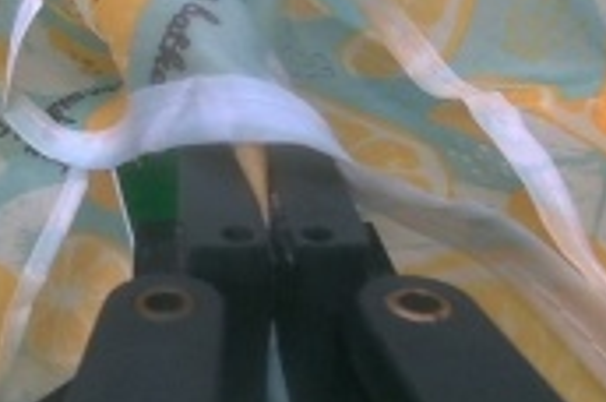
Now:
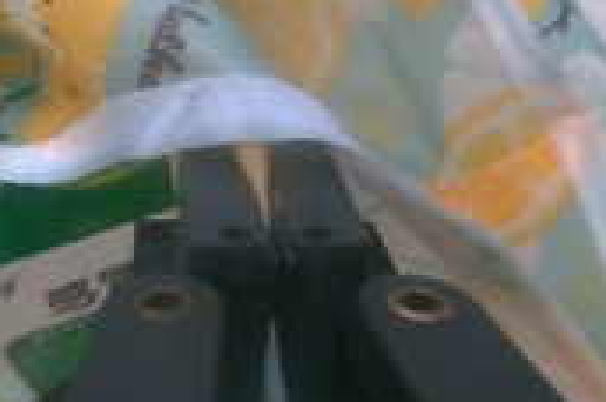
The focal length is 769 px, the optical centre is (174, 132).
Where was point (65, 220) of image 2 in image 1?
hidden
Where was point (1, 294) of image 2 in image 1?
hidden
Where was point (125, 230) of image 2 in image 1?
hidden
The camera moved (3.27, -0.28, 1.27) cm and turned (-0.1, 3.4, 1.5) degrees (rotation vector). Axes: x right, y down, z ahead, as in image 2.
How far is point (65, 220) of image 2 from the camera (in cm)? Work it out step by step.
Same point in image 1: hidden, so can't triangulate
Depth by eye ≈ 15.3 cm
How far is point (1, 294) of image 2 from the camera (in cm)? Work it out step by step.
Same point in image 1: hidden, so can't triangulate
Depth by eye ≈ 16.0 cm
